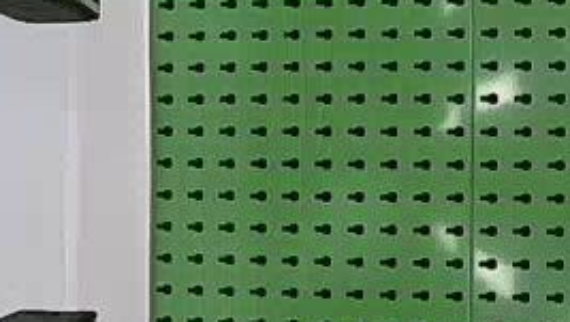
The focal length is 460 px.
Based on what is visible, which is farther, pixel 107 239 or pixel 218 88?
pixel 218 88

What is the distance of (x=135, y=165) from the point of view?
69.0 cm

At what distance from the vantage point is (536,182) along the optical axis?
659mm

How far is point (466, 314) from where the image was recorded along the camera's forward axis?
0.667 metres

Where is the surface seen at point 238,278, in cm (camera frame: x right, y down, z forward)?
(-7.1, 18.1, 71.2)

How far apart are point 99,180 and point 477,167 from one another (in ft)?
1.776

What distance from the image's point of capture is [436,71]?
68.2 cm

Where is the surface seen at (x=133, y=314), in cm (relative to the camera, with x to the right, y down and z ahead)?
(-22.5, 23.0, 69.5)

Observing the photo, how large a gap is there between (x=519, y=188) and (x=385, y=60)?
10.88 inches

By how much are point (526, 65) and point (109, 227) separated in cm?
65.0

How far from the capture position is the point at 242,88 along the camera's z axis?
71.8cm

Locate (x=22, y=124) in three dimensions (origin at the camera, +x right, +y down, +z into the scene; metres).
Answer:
(-0.289, -0.040, 0.522)

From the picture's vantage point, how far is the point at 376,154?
69.1 cm

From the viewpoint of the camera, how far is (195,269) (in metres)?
0.721

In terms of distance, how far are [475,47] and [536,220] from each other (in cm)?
27.3

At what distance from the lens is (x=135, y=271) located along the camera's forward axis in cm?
69.3

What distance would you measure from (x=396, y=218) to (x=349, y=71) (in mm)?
234

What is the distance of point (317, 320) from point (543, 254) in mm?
350

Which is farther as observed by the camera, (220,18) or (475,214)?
(220,18)

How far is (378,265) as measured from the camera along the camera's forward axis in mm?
686
